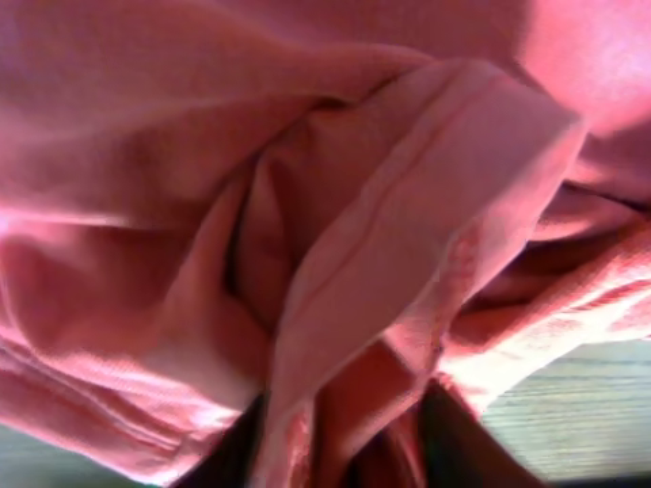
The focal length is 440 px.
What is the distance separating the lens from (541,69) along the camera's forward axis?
0.08m

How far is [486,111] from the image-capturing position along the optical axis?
0.07 meters

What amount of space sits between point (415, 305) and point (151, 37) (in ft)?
0.20

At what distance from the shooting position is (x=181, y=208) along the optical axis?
9.5 centimetres

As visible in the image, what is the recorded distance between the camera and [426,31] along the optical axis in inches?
2.97

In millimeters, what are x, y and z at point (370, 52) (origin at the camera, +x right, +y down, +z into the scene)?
(8, -33, 76)

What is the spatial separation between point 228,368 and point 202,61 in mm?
62

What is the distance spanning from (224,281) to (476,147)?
2.39 inches

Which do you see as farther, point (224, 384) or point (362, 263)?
point (224, 384)

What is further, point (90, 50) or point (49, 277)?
point (49, 277)

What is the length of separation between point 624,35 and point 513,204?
0.04 meters

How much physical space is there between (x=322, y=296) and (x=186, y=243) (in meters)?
0.04

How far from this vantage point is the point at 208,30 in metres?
0.07

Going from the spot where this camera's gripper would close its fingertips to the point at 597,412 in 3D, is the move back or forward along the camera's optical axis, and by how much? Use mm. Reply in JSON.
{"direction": "forward", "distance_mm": 81}

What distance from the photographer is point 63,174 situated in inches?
3.45

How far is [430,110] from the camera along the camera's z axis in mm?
76

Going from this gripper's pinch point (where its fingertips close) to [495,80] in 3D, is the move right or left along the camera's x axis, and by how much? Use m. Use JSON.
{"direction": "right", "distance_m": 0.024}

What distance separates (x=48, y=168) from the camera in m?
0.09

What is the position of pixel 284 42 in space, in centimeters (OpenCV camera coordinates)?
(-0.7, -3.4, 7.5)

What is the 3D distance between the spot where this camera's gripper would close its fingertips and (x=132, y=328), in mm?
52

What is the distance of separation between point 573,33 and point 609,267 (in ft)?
0.18

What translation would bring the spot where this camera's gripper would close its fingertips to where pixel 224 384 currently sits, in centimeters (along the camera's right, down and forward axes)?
(-2.8, -0.3, 0.4)

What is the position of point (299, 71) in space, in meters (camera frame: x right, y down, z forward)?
(-0.004, -0.030, 0.077)

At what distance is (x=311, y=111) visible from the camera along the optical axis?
0.08m
